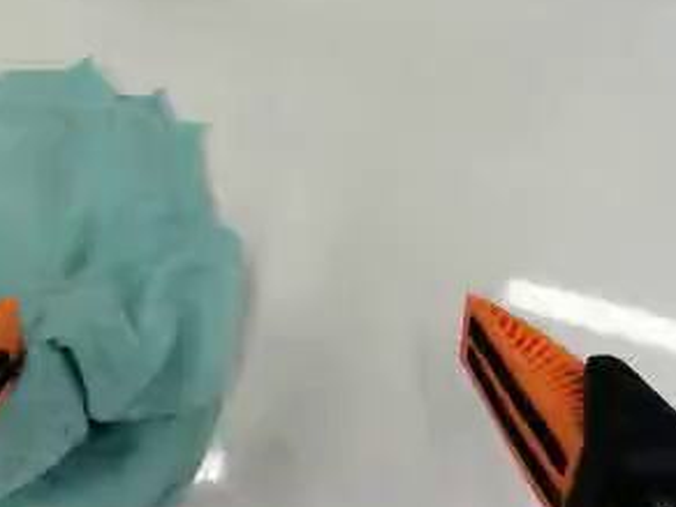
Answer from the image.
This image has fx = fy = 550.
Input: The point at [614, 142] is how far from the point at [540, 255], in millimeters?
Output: About 90 mm.
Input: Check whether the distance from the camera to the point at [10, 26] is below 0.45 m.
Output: yep
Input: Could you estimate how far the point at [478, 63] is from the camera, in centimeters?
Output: Approximately 34.8 cm.
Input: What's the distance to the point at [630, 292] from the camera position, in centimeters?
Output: 30.7 cm from the camera.
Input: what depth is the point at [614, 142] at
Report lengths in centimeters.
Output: 34.1 cm, roughly.
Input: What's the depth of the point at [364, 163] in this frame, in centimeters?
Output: That's 31.2 cm.
